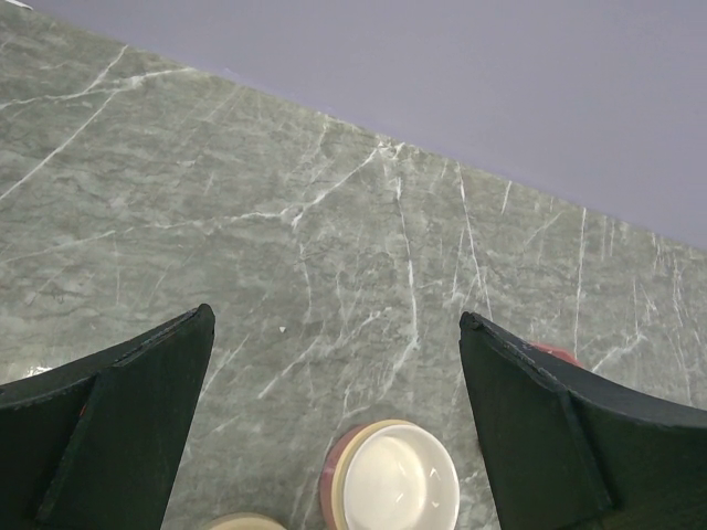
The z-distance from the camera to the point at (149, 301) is 37.7 centimeters.
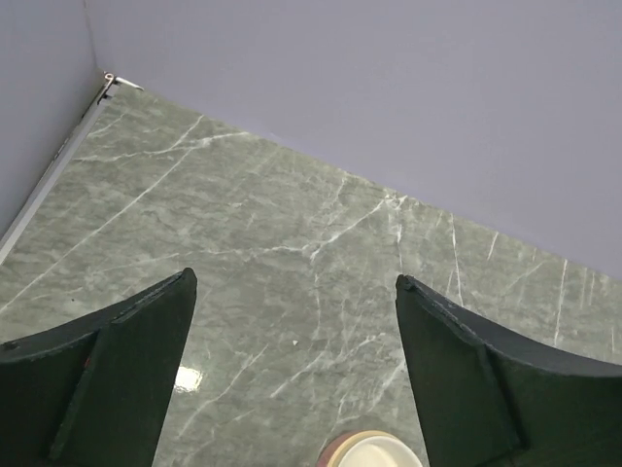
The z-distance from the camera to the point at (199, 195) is 49.3 centimeters.
